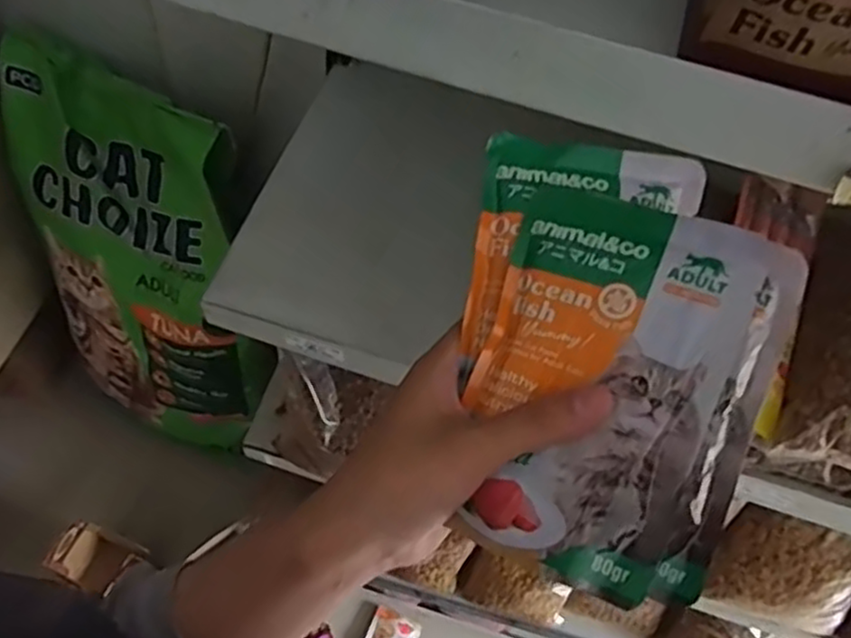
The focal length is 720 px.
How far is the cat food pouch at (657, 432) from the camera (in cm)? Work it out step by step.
Endpoints: (681, 216), (562, 579)
Physical size ≈ 14.9 cm
Apparent size = sqrt((681 - 562)^2 + (579 - 216)^2) = 382 px
Distance = focal length * physical size / apparent size = 720 * 14.9 / 382 = 28.1 cm
